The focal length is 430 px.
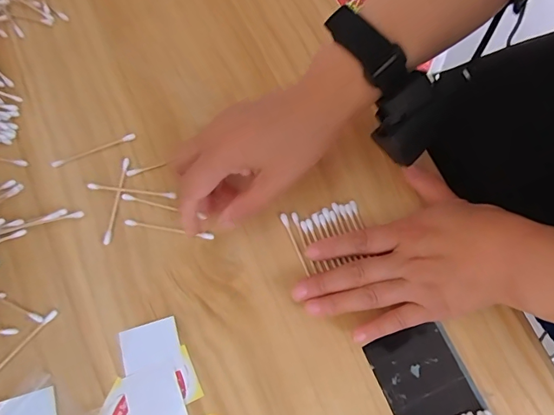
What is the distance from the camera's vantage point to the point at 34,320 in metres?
0.341

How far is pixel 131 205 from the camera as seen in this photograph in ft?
1.167

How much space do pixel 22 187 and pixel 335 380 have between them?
0.297 m

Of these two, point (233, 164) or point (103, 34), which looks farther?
point (103, 34)

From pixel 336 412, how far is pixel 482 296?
0.128 meters

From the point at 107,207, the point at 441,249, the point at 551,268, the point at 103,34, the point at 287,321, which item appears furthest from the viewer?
the point at 103,34

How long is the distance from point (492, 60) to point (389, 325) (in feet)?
0.852

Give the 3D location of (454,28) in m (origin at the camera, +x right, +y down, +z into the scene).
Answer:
(0.115, -0.116, 0.268)

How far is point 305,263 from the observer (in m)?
0.321

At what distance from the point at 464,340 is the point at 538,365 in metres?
0.055

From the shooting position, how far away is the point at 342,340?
0.307m

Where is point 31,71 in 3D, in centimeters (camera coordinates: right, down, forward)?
(-22.3, -12.4, 40.9)

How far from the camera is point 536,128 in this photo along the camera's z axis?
0.365 metres

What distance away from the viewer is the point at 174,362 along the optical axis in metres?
0.320

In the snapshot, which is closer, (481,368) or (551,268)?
(551,268)

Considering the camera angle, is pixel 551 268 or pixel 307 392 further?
pixel 307 392

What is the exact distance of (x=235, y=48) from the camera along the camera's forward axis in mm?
387

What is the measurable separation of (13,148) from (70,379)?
20.0cm

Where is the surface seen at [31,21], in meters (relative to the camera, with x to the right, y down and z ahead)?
(-0.229, -0.175, 0.422)

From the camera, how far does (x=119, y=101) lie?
0.388m

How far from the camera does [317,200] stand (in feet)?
1.121

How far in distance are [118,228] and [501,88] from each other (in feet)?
1.158

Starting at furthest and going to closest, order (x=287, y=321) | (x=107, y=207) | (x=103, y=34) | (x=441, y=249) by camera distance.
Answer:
(x=103, y=34) → (x=107, y=207) → (x=287, y=321) → (x=441, y=249)
